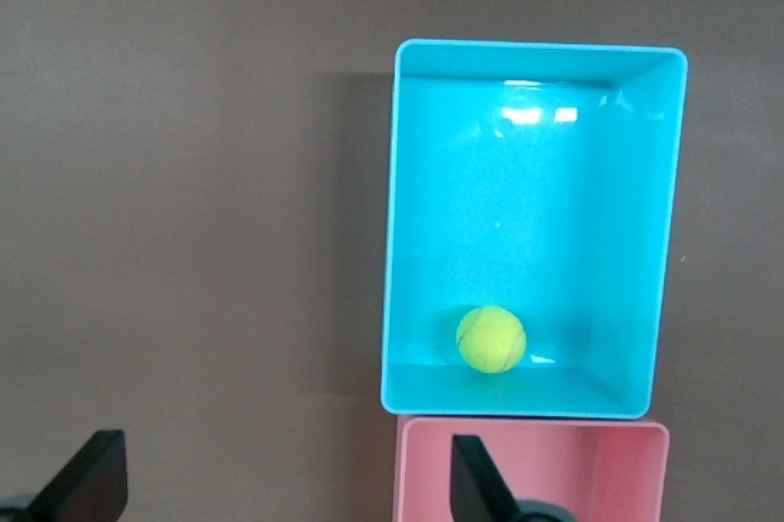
Prompt: Is the breadth of the tennis ball smaller than 1 inch?
Response: nope

Prompt: Tell me how wide the blue bin is.
Response: 9.9 inches

